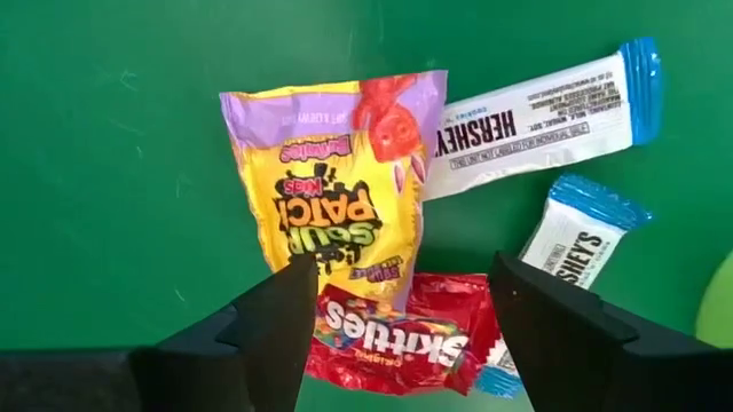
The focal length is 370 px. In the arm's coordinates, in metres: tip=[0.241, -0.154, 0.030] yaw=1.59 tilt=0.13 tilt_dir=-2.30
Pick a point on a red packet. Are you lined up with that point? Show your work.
Red packet: at (402, 338)
Going straight down, the gripper lands at: (409, 249)
Error right in the picture ~ -0.002 m
Error up in the picture ~ -0.041 m
Picture right, in the arm's axes = (cos(yaw), sin(yaw)) = (cos(1.59), sin(1.59)) = (-0.019, 1.000)
Picture up, in the arm's axes = (-sin(yaw), cos(yaw)) = (-1.000, -0.019)
Move = error right * picture right + error up * picture up = -0.002 * (-0.019, 1.000) + (-0.041) * (-1.000, -0.019) = (0.041, -0.001) m
New position = tip + move = (0.241, -0.154) + (0.041, -0.001) = (0.282, -0.155) m
Length of the move = sqrt(0.041**2 + (-0.001)**2) = 0.041 m
Lined up (within 0.02 m)? 0.041 >= 0.02, so no
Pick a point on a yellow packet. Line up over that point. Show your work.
Yellow packet: at (337, 207)
Going straight down, the gripper lands at: (409, 249)
Error right in the picture ~ -0.024 m
Error up in the picture ~ 0.014 m
Picture right, in the arm's axes = (cos(yaw), sin(yaw)) = (cos(1.59), sin(1.59)) = (-0.019, 1.000)
Picture up, in the arm's axes = (-sin(yaw), cos(yaw)) = (-1.000, -0.019)
Move = error right * picture right + error up * picture up = -0.024 * (-0.019, 1.000) + 0.014 * (-1.000, -0.019) = (-0.014, -0.024) m
New position = tip + move = (0.241, -0.154) + (-0.014, -0.024) = (0.227, -0.178) m
Length of the move = sqrt((-0.014)**2 + (-0.024)**2) = 0.028 m
Lined up before moving (within 0.02 m)? 0.028 >= 0.02, so no
